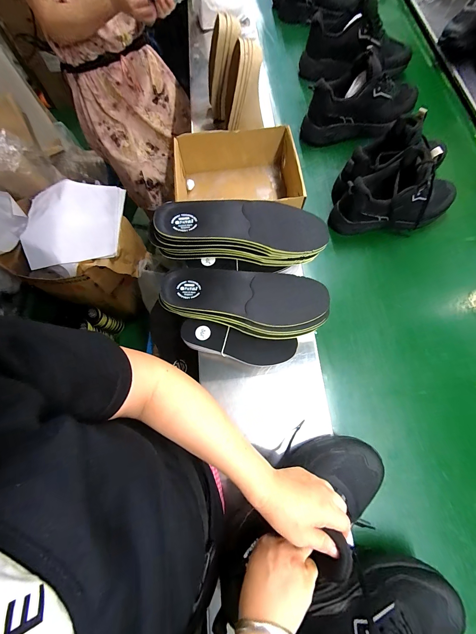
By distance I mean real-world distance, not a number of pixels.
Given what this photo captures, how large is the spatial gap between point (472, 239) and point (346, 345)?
421mm

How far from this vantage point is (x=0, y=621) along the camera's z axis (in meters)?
0.104

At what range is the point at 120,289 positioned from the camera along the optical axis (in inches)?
48.70

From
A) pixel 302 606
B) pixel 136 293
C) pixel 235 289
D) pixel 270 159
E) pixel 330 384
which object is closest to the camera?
pixel 302 606

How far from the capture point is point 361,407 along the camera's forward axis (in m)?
0.493

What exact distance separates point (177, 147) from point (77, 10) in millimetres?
555

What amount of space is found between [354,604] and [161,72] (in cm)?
153.3

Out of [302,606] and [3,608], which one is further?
[302,606]

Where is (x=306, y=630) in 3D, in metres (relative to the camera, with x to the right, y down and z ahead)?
(0.083, 0.379, 0.310)

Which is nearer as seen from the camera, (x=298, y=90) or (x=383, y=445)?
(x=383, y=445)

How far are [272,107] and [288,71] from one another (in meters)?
0.118

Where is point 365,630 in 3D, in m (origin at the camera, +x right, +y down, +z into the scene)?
(0.146, 0.362, 0.296)

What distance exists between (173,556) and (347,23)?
1219 mm

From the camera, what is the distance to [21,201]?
1.001 meters

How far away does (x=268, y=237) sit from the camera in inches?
20.25

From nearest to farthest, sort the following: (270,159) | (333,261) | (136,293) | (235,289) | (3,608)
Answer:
(3,608) < (235,289) < (333,261) < (270,159) < (136,293)

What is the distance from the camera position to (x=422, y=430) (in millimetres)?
478

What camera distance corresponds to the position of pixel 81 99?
0.952m

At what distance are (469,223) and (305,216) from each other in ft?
1.669

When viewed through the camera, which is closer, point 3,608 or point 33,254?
point 3,608

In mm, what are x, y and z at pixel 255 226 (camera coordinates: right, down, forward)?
(34, -175, 495)

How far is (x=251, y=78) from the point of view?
552mm

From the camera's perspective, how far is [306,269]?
0.551m
